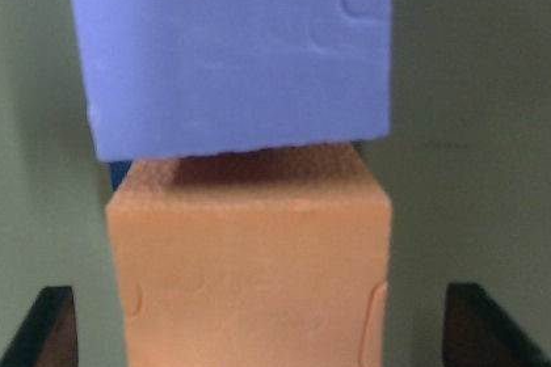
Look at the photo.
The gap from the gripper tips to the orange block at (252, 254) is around 0.03 m.
